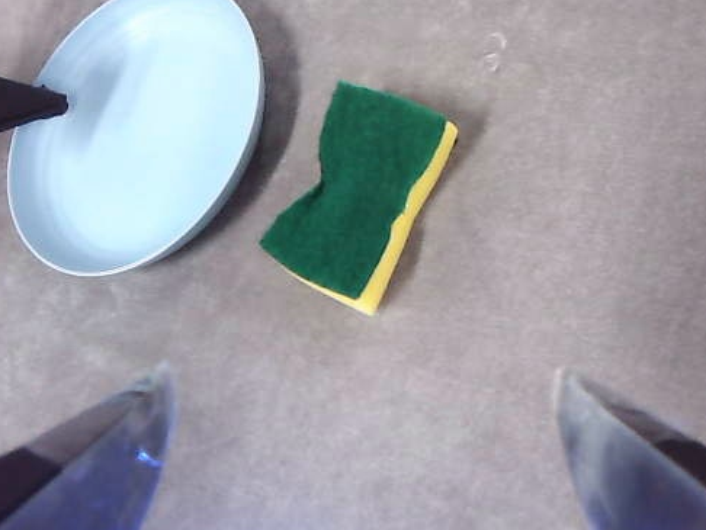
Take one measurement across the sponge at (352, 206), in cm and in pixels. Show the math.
Physical size ≈ 10.1 cm
Opposite edges: (313, 286), (405, 99)
Size in the image = √((405 − 313)² + (286 − 99)²) = 208 px
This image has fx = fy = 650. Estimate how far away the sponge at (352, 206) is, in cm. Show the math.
Depth = focal length × physical size ÷ size in the image = 650 × 10.1 ÷ 208 = 31.6 cm
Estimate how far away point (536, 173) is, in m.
0.316
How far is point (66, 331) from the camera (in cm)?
41.9
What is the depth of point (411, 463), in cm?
30.4
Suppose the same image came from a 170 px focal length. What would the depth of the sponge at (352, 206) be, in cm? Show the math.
Depth = focal length × physical size ÷ size in the image = 170 × 10.1 ÷ 208 = 8.3 cm
